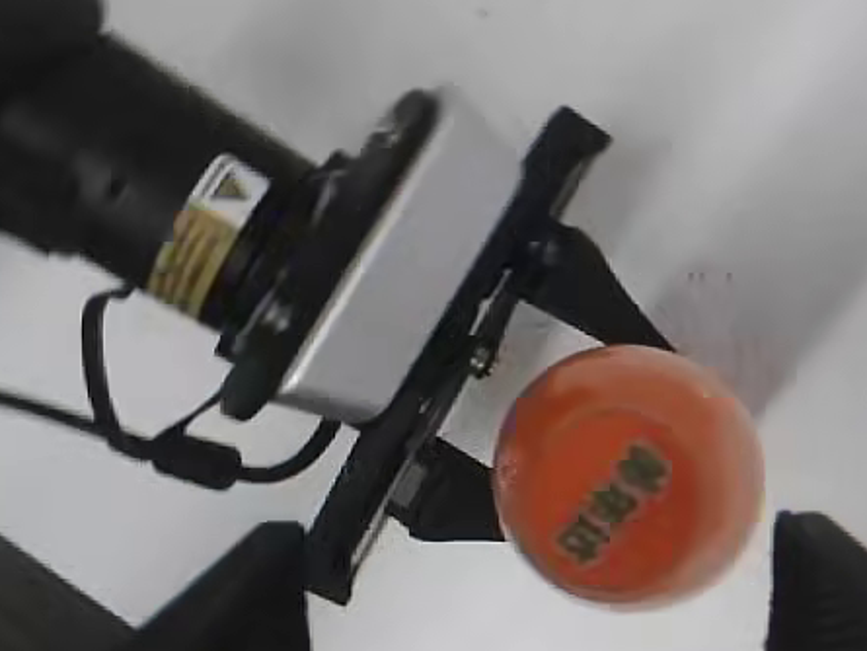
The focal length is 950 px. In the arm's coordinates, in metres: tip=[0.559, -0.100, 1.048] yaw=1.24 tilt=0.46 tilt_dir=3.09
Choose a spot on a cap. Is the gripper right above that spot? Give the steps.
Cap: at (630, 472)
Spot straight below the gripper: (569, 552)
Error right in the image ~ 0.010 m
Error up in the image ~ 0.013 m
Image right, in the arm's axes = (cos(yaw), sin(yaw)) = (cos(1.24), sin(1.24)) = (0.325, 0.946)
Image up, in the arm's axes = (-sin(yaw), cos(yaw)) = (-0.946, 0.325)
Move = error right * image right + error up * image up = 0.010 * (0.325, 0.946) + 0.013 * (-0.946, 0.325) = (-0.009, 0.014) m
Goal = tip + move = (0.559, -0.100) + (-0.009, 0.014) = (0.550, -0.086) m
Length of the move = sqrt((-0.009)**2 + 0.014**2) = 0.017 m
Lined up (within 0.02 m)? 0.017 < 0.02, so yes
